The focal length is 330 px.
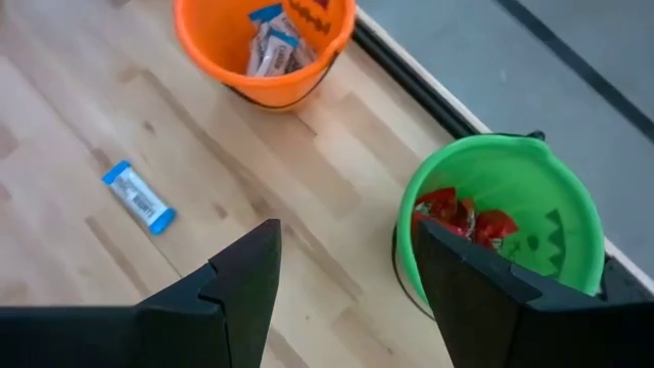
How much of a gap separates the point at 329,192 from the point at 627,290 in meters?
0.354

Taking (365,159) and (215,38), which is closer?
(215,38)

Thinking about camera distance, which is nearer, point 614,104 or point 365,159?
point 365,159

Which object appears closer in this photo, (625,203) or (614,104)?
(625,203)

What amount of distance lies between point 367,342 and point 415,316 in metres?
0.063

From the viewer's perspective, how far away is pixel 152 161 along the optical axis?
412mm

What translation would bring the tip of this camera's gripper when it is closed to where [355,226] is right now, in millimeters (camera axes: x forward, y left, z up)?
(294, -25, -36)

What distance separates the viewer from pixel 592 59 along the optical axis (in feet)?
4.617

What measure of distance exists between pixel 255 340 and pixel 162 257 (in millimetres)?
358

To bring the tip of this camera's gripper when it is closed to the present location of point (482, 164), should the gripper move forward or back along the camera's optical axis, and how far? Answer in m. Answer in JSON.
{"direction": "forward", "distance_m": 0.213}

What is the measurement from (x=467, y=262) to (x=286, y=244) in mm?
336

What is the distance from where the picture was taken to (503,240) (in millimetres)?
346

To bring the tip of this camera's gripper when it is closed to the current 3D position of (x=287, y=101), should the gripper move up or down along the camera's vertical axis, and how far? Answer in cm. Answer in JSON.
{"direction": "up", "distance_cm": 9.7}

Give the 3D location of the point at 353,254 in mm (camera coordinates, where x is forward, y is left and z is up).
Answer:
(397, -33, -86)

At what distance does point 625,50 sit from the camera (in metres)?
1.419

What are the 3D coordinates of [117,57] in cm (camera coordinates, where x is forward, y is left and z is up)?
(44.0, 27.7, 16.4)

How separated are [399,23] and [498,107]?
21.45 inches

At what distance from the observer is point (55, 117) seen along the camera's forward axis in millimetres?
420

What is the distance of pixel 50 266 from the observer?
1.257 feet

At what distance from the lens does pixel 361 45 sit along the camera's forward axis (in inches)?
17.66

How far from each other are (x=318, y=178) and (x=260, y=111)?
11.5 cm

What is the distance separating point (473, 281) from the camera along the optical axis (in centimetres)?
7.2

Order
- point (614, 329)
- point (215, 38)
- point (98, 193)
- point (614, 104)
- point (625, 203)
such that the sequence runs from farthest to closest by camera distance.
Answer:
point (614, 104) > point (625, 203) > point (98, 193) > point (215, 38) > point (614, 329)

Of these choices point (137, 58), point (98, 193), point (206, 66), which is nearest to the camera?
point (206, 66)

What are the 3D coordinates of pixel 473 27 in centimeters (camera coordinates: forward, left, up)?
(142.5, -63.8, 66.3)

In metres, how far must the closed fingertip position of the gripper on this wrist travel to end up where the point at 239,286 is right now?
0.050

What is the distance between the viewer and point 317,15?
0.386 metres
